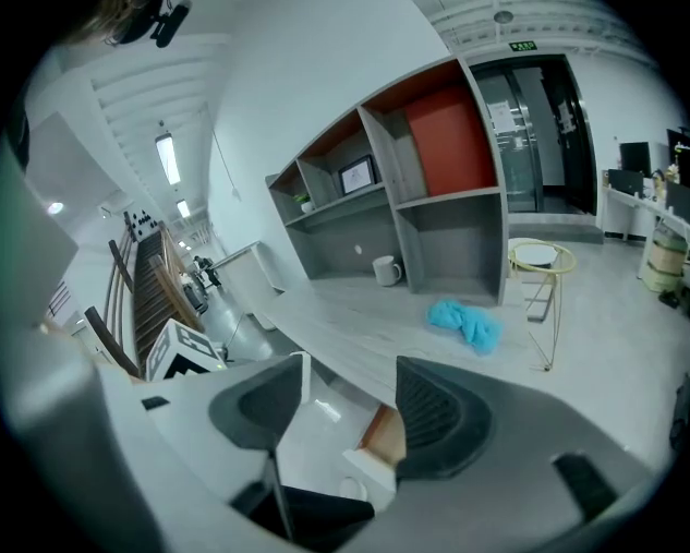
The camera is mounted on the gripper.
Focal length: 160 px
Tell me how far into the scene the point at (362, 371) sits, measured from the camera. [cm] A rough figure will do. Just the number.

33

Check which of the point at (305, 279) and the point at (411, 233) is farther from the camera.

point at (305, 279)

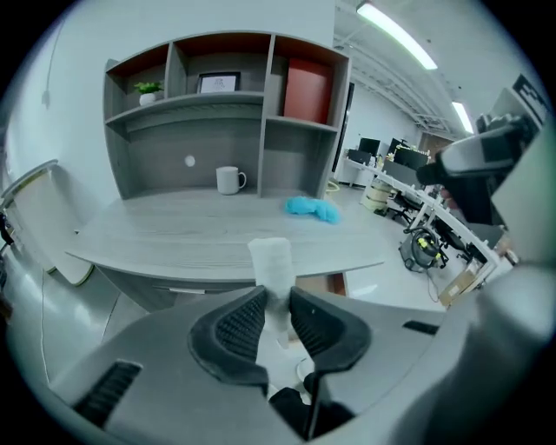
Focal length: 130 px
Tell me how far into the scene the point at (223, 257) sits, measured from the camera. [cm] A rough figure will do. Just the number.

25

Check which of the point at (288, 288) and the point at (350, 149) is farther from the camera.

point at (350, 149)

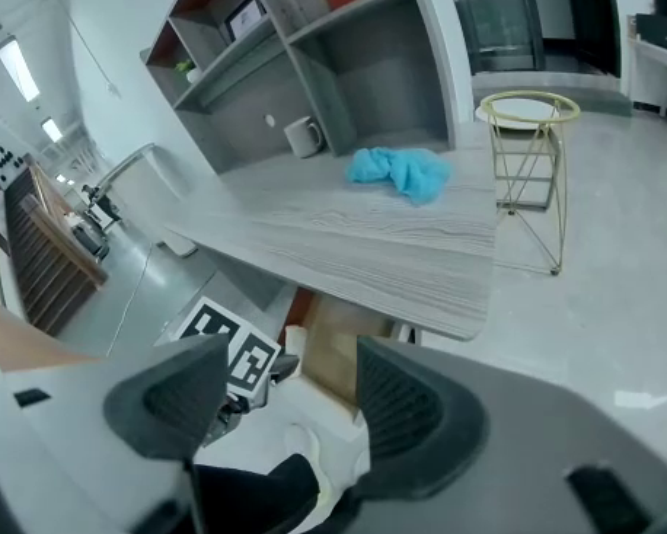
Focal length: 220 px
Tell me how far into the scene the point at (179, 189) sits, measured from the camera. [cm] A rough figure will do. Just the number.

165

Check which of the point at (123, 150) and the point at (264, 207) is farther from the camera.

point at (123, 150)

